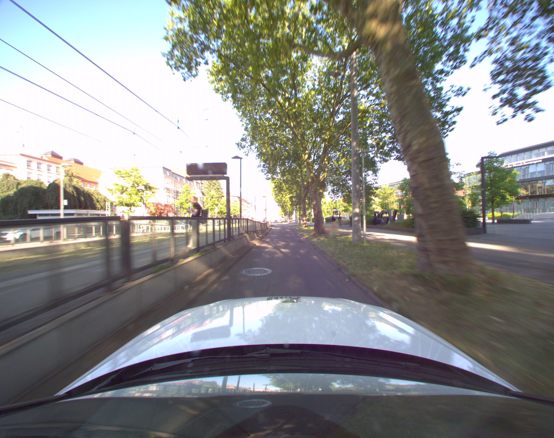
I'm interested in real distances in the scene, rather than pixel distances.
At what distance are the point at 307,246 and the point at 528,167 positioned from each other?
65.4 metres

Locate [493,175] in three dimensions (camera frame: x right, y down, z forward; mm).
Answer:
(22426, -4418, 21880)

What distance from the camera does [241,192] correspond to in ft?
39.2

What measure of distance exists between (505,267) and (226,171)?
903cm

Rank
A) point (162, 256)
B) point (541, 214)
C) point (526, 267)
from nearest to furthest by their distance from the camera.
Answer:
point (162, 256), point (526, 267), point (541, 214)

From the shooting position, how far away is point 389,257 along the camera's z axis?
648 centimetres

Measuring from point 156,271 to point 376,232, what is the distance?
1617 centimetres

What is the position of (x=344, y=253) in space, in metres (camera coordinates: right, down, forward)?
(2.37, 1.33, 7.72)

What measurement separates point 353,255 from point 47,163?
334 feet

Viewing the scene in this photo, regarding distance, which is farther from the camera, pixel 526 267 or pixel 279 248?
pixel 279 248

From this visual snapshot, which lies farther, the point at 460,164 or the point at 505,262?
the point at 460,164

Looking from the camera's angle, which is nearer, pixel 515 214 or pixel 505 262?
pixel 505 262

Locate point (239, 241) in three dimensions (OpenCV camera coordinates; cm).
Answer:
(-198, 110, 986)

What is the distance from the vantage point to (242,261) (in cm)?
769

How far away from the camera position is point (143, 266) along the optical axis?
10.6 ft

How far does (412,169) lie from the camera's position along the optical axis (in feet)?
13.0

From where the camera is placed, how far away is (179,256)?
436cm

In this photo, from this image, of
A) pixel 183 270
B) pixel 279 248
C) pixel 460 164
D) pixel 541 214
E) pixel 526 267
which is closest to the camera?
pixel 183 270

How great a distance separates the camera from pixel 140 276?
3.28 m

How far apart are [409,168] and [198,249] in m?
5.13

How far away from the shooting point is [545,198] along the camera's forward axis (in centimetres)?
4432

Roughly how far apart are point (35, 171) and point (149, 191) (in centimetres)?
6462

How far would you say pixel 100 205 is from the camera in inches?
1579
